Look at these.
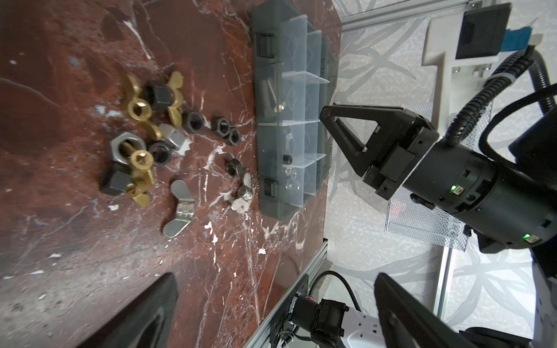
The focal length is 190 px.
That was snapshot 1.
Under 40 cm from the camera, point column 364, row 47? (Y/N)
N

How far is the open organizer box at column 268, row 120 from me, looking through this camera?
About 29.0 cm

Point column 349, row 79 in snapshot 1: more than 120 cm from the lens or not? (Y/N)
N

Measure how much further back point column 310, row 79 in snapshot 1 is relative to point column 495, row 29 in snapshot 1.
About 21.6 cm

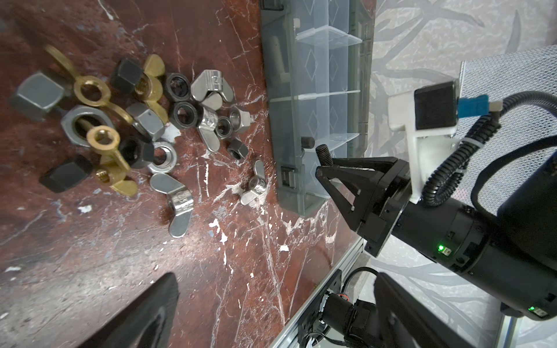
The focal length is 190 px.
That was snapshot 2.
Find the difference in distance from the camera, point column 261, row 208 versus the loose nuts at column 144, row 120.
About 13.9 cm

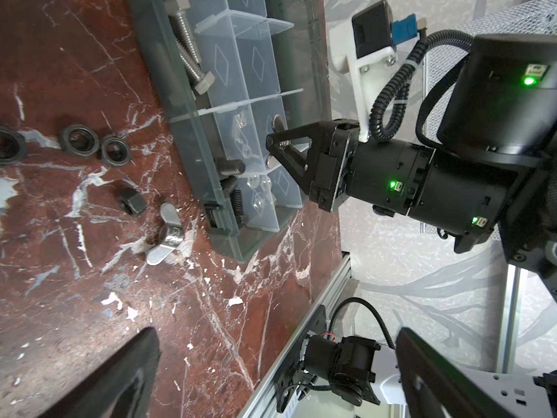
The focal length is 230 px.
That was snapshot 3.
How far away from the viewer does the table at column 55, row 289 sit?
About 16.6 cm

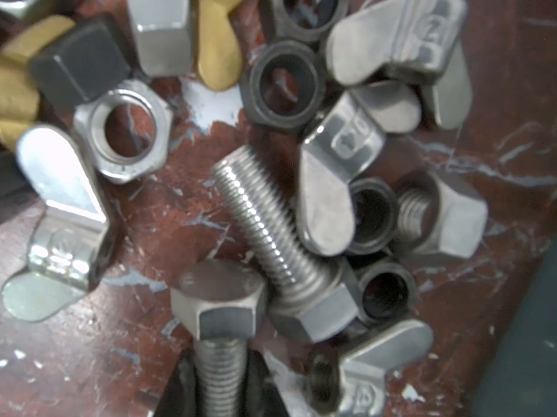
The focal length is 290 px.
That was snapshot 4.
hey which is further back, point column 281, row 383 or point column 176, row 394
Point column 281, row 383

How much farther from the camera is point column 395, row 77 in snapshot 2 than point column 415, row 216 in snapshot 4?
47.9 cm

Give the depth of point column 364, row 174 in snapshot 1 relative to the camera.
About 19.6 cm

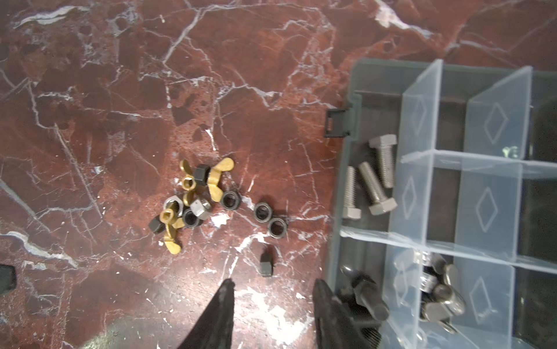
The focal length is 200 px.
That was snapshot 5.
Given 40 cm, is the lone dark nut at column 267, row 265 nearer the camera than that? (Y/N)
Y

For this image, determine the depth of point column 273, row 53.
About 23.8 cm

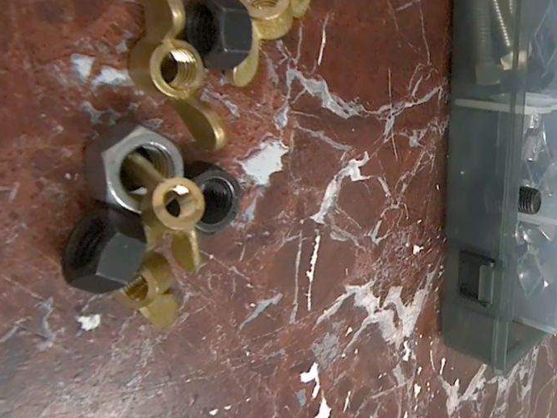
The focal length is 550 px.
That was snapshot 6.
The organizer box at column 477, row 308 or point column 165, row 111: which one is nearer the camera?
Point column 165, row 111

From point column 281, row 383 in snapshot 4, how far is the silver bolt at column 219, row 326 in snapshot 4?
About 4.7 cm

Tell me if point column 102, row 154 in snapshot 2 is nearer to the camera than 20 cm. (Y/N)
Y

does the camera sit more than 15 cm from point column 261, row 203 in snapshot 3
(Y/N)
Y

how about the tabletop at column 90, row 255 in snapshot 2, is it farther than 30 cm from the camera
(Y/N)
N

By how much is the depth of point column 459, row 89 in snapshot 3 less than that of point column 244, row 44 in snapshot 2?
6.9 cm

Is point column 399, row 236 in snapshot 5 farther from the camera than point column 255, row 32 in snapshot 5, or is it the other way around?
Point column 255, row 32 in snapshot 5

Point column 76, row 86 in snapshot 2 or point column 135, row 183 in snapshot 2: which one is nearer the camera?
Point column 76, row 86 in snapshot 2

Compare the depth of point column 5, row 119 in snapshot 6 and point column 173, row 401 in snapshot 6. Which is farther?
Point column 173, row 401 in snapshot 6

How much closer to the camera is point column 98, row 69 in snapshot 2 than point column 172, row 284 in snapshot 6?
8.6 cm

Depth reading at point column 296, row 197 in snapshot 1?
About 36.7 cm

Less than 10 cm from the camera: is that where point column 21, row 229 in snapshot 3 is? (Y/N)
N

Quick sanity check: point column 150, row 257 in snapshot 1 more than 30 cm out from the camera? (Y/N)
N

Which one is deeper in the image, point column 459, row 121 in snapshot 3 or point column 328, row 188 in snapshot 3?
Point column 328, row 188 in snapshot 3

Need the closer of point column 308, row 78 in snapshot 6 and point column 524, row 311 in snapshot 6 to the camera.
Point column 308, row 78 in snapshot 6

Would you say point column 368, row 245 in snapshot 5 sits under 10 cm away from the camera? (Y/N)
N

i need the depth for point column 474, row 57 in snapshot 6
About 28.3 cm

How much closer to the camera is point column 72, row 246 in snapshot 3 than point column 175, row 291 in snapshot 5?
5.7 cm

